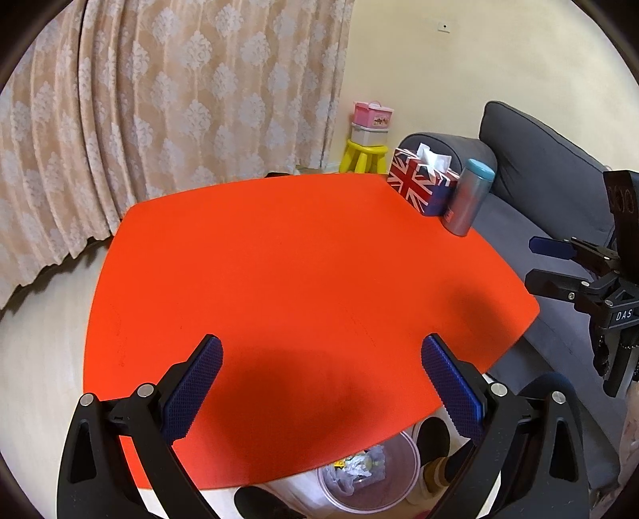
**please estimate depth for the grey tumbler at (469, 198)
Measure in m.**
0.404 metres

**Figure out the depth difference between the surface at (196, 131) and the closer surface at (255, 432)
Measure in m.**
0.659 metres

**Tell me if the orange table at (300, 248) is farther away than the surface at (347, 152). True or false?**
False

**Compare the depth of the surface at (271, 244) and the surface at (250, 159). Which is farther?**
The surface at (250, 159)

